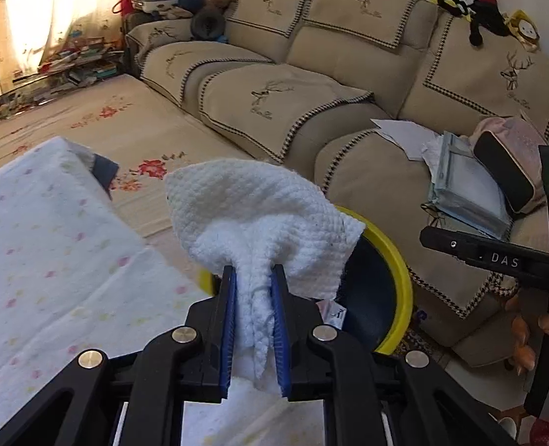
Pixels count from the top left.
Which of these is closer to the viewer: the beige sofa at column 350, row 102 or the white dotted cloth at column 44, row 234?
the white dotted cloth
Looking at this photo, would you say the yellow-rimmed trash bin at column 394, row 274 is nearer to the camera than the surface at column 255, row 61? Write 1 for yes and 0 for no.
1
What's the camera's distance to the surface at column 284, row 421?
about 6.8 inches
Identify whichever of the crumpled white paper towel at column 261, row 220 and the surface at column 112, row 275 lies farther from the camera.
the surface at column 112, row 275
What distance separates the yellow-rimmed trash bin at column 394, row 274 from the white dotted cloth at column 44, row 234?
about 15.2 inches
Could you tell me how far apart the beige sofa at column 350, row 102 and the crumpled white paper towel at column 261, row 220 really are?
about 44.0 inches
For this photo, is the surface at column 135, row 199 or the surface at column 246, row 27 closer to the camera?
the surface at column 135, row 199
